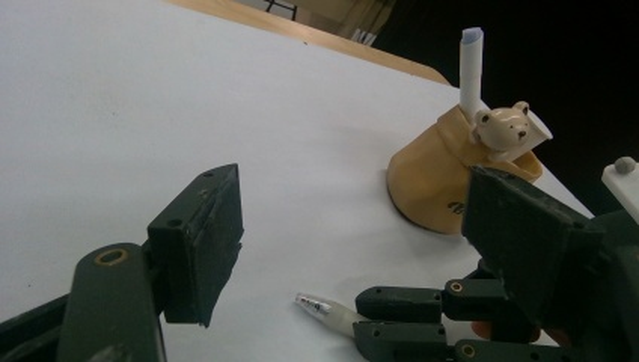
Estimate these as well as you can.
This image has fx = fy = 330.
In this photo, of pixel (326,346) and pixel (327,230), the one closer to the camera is pixel (326,346).
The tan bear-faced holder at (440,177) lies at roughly nine inches from the camera.
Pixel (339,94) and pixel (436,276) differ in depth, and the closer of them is pixel (436,276).
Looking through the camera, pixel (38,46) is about seven inches away.
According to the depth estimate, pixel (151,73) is eight inches from the camera.
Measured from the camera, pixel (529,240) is three inches away.
